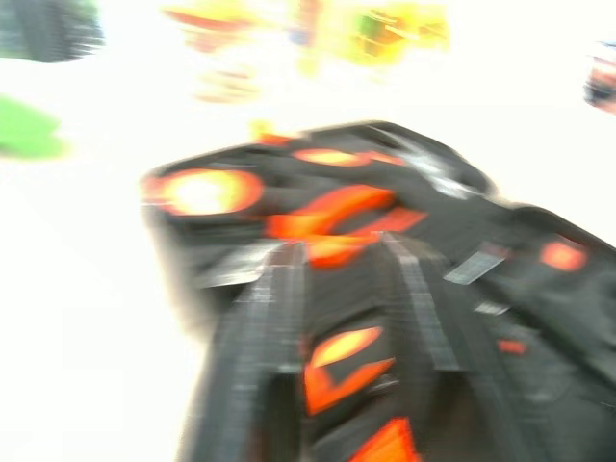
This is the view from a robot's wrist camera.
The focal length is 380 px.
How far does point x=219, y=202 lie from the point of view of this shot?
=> Roughly 205 millimeters from the viewpoint.
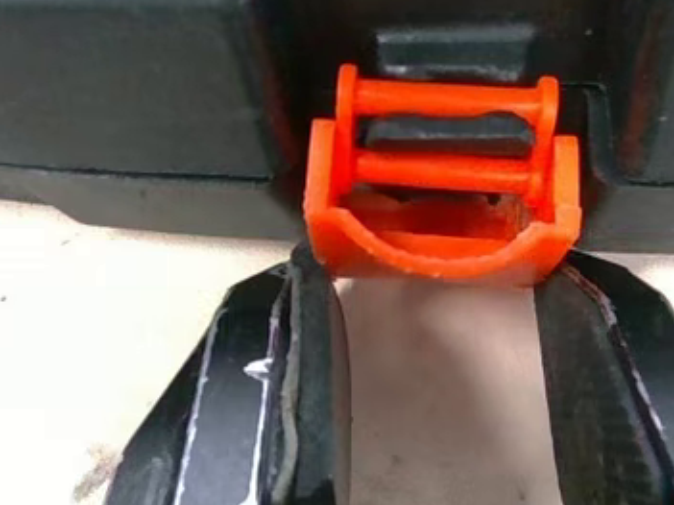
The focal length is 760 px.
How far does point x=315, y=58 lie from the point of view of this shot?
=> Roughly 77 millimeters from the viewpoint.
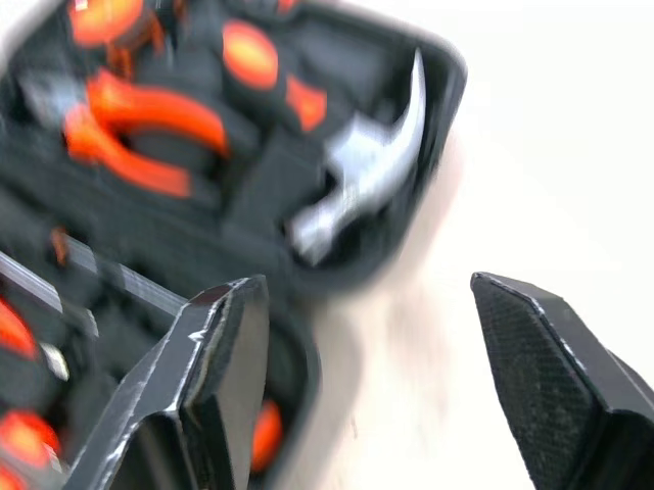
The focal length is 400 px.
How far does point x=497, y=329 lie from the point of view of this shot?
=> Roughly 86 millimeters from the viewpoint.
